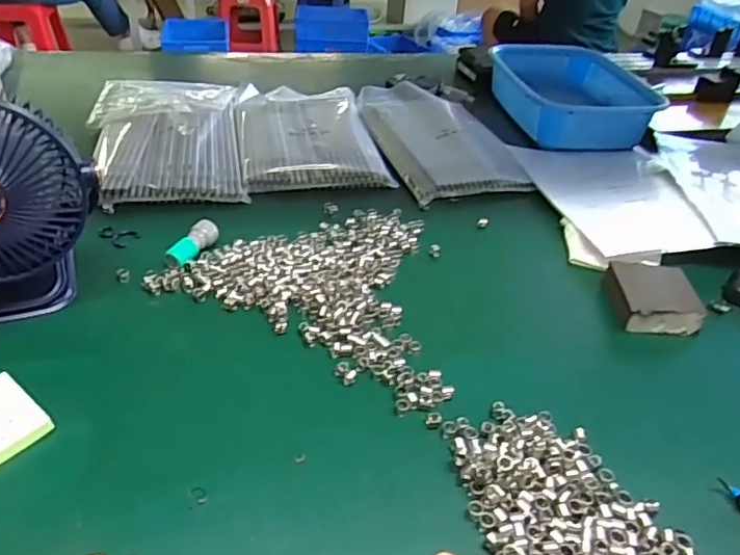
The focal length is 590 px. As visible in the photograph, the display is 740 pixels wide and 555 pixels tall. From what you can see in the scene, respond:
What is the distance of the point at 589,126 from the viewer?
0.862 m

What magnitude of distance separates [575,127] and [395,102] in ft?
0.888

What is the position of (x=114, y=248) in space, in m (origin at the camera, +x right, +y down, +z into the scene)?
(-0.257, -0.029, 0.589)

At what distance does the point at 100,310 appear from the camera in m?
0.516

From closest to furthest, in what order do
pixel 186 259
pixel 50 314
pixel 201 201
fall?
pixel 50 314 → pixel 186 259 → pixel 201 201

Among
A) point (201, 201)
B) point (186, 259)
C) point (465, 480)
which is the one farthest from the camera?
point (201, 201)

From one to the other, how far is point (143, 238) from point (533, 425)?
42.1cm

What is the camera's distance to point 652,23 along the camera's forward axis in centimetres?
117.4

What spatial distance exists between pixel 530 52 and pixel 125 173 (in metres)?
0.753

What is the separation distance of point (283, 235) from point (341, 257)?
0.244 ft

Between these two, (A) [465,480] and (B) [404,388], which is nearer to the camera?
(A) [465,480]

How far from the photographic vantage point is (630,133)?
893 millimetres

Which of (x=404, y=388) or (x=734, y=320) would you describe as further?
(x=734, y=320)

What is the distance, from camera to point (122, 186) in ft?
2.154

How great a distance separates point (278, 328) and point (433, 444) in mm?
168

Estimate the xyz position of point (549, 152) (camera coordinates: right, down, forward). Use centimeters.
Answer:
(27.6, -19.3, 91.3)

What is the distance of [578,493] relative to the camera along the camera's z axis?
39.0cm

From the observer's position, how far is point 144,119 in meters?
0.812

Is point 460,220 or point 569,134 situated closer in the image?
point 460,220

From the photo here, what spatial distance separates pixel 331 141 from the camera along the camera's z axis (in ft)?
2.600

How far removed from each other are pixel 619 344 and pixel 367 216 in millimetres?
293

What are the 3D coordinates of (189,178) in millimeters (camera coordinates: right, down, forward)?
(-212, -117, 689)

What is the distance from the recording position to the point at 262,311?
525 millimetres
